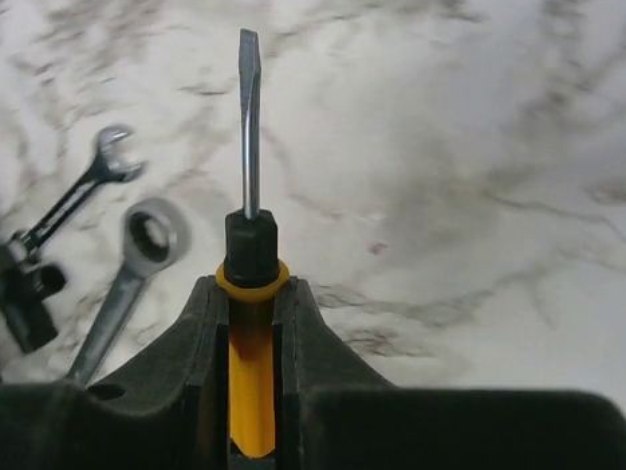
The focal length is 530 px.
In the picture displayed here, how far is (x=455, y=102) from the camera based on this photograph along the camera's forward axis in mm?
184

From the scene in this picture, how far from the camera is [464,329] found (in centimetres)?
21.9

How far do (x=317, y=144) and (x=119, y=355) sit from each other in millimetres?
212

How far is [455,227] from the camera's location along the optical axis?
0.665ft

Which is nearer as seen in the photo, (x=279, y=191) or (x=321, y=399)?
(x=321, y=399)

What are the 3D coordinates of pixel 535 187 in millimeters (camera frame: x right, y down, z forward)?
(76, -16, 184)

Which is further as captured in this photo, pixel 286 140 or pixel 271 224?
pixel 286 140

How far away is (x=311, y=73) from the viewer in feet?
0.662

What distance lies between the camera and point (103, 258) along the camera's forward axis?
305 millimetres

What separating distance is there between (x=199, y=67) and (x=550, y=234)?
15.4 centimetres

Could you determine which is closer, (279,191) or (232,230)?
(232,230)

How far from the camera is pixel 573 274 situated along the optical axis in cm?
19.0

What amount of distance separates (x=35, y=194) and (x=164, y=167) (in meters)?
0.111

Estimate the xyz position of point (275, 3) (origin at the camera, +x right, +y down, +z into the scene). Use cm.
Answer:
(-1.4, -8.8, 19.7)

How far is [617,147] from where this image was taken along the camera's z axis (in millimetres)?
168

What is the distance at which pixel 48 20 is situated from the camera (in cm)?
25.0

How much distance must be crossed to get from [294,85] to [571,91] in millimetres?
98

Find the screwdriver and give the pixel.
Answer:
(248,124)
